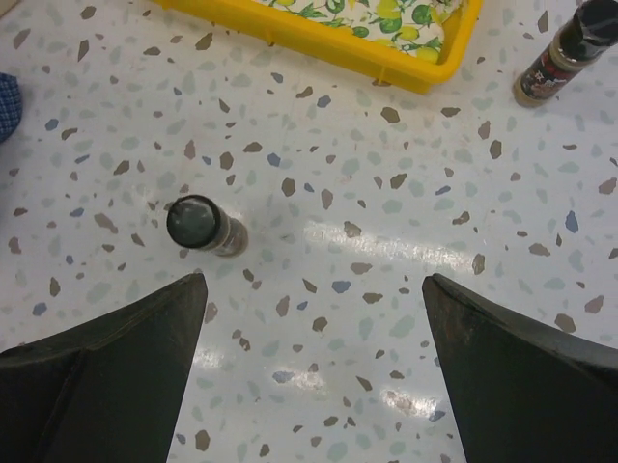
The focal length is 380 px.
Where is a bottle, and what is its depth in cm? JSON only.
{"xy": [591, 33], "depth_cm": 28.6}
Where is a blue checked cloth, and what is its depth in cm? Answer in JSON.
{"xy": [12, 121], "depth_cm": 39.7}
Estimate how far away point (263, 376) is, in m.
0.364
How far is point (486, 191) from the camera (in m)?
0.380
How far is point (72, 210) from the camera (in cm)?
39.2
